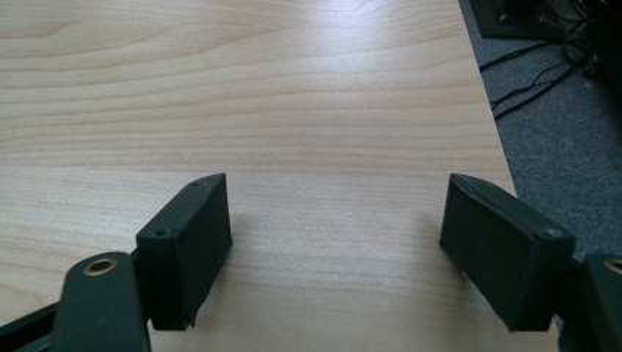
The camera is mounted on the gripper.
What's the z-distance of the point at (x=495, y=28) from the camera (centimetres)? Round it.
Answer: 123
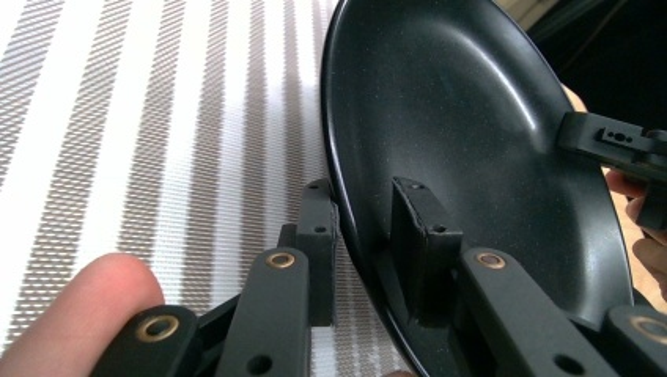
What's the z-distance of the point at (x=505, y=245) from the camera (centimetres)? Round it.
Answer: 18
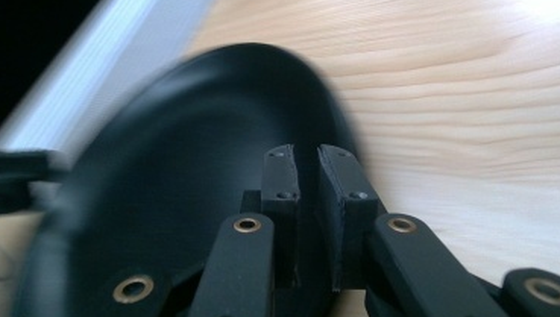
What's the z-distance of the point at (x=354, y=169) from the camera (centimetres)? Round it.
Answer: 9
